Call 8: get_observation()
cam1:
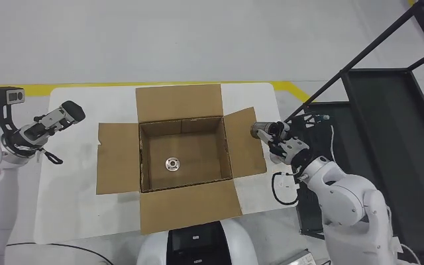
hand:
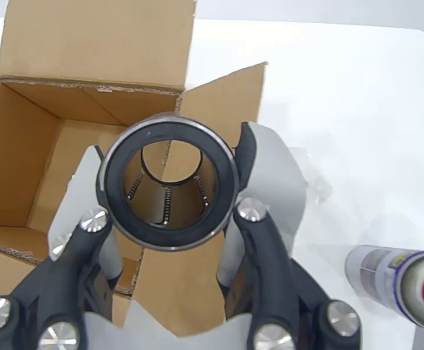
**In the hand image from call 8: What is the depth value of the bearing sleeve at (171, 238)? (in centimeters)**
10

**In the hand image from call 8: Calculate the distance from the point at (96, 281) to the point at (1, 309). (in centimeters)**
2

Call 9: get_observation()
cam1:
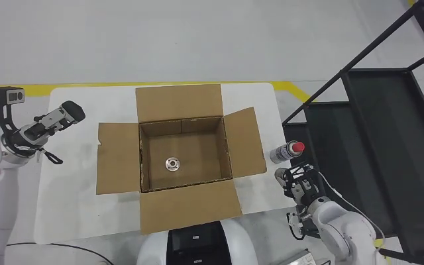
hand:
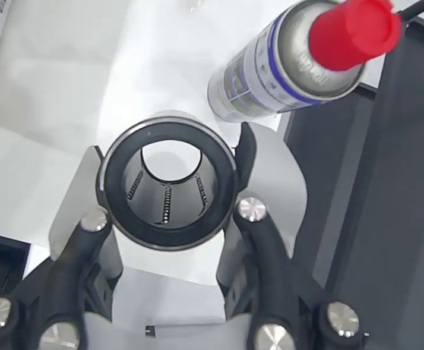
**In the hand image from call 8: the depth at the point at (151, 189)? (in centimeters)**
12

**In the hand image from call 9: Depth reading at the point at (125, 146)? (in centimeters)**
10

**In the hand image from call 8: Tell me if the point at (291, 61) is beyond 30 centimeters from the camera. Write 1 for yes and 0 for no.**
1

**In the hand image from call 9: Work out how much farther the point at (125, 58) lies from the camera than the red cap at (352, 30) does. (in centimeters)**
16

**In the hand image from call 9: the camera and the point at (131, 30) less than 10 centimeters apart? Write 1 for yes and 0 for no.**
0

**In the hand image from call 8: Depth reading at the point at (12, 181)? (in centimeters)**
44

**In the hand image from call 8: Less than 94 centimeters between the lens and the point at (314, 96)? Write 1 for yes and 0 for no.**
1

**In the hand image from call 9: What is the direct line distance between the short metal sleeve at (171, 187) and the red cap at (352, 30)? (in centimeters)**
11

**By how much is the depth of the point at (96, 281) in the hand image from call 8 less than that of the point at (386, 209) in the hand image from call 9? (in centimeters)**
54

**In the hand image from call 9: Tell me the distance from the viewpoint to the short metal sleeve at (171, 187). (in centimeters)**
14

